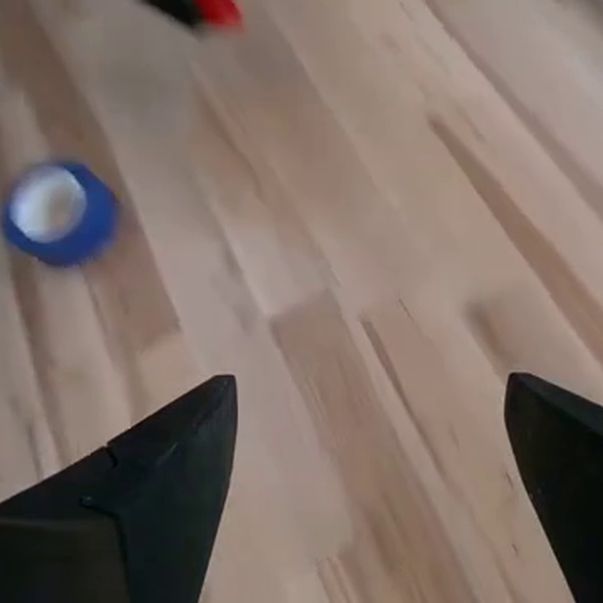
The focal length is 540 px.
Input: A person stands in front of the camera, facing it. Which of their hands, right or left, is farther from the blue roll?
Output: left
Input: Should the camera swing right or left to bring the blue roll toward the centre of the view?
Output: left
